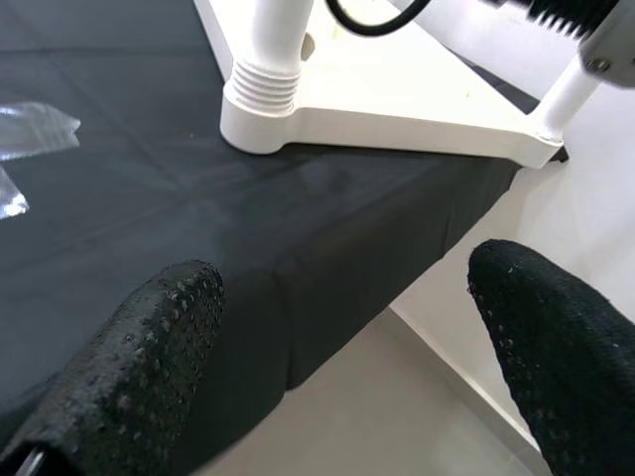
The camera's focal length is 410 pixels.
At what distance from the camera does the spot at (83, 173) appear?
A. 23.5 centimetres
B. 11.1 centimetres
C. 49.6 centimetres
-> A
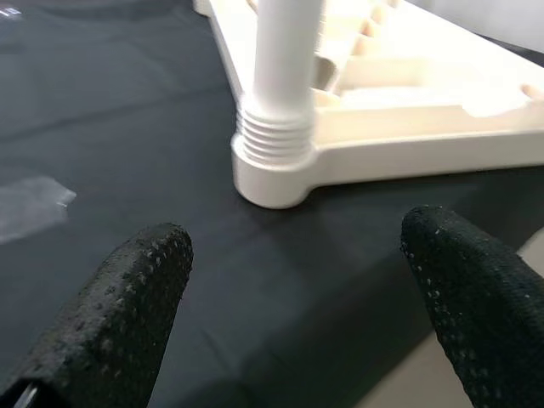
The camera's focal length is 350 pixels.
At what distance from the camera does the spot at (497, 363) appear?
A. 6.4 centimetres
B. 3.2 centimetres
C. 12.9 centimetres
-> A
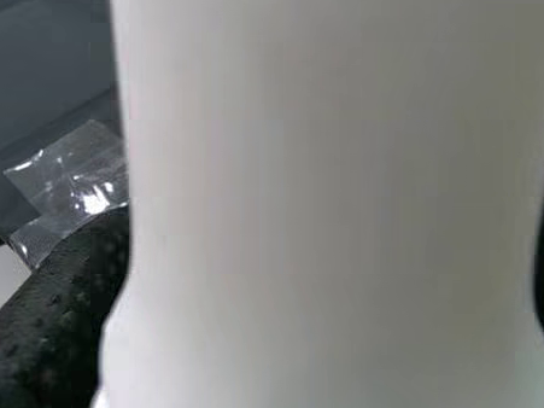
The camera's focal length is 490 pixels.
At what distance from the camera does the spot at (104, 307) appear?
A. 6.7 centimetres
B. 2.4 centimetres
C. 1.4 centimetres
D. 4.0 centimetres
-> A
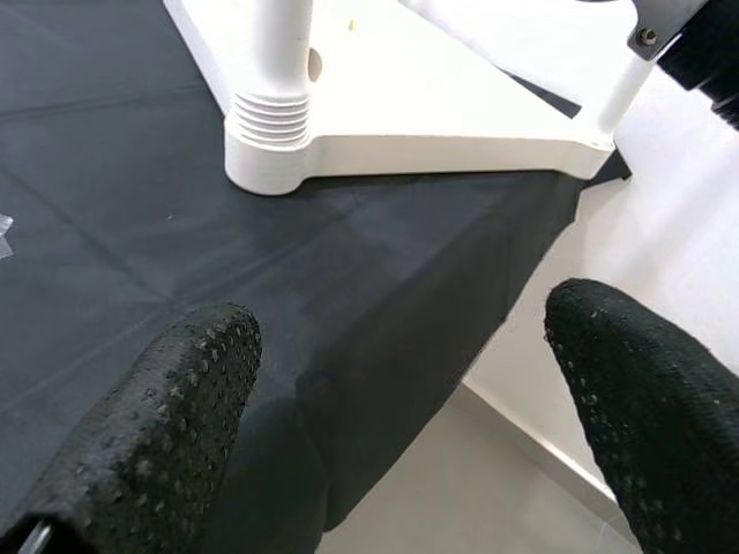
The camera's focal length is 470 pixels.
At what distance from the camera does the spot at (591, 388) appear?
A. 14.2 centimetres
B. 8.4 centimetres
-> B
